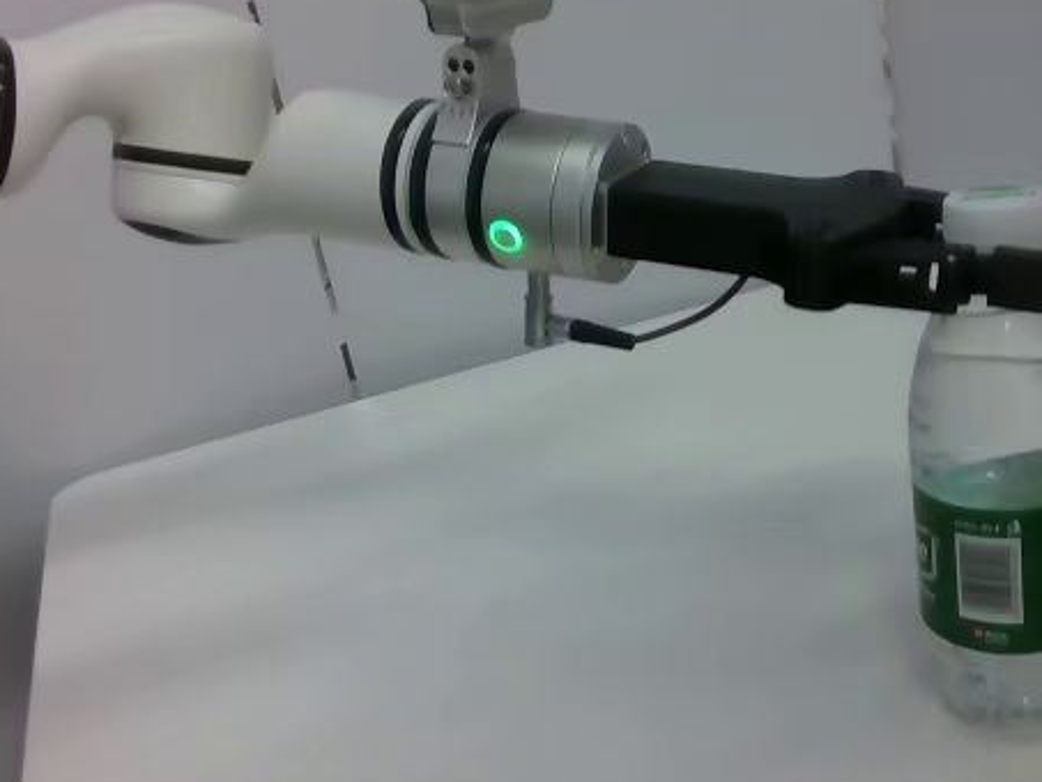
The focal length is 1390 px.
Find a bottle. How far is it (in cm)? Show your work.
Pixel: (1001, 389)
Endpoints: (1001, 309), (1001, 723)
Size in the image = 723 - 309 = 414 px
True size ~ 14.3 cm
Distance from the camera = focal length * true size / size in the image = 1390 * 14.3 / 414 = 48.0 cm
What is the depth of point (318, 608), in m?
0.653
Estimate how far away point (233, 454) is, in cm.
85.2
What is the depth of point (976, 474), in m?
0.447
